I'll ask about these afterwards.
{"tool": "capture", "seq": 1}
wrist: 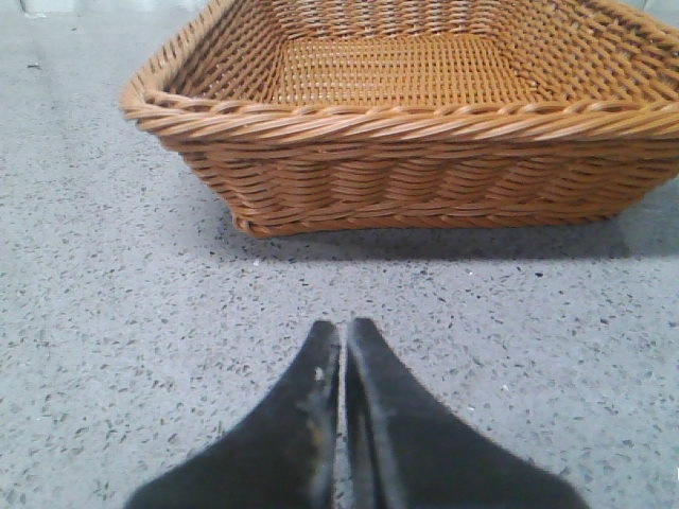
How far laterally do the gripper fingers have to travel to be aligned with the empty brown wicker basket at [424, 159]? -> Best guess: 3.2 centimeters right.
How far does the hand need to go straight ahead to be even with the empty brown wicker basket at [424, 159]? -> 8.7 centimeters more.
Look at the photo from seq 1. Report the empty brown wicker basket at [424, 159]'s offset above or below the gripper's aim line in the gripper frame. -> That's 3.1 centimeters up, gripper frame.
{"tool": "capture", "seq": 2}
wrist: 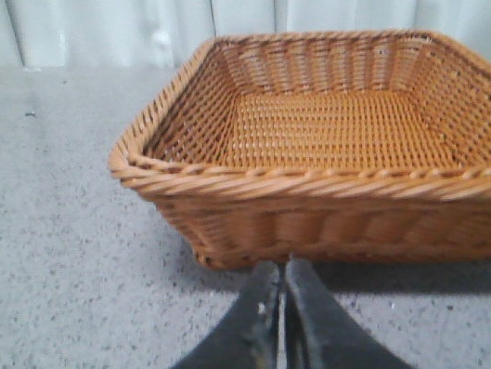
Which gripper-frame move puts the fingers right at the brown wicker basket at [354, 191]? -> It's 3.1 centimeters right, 0.5 centimeters up and 7.4 centimeters forward.
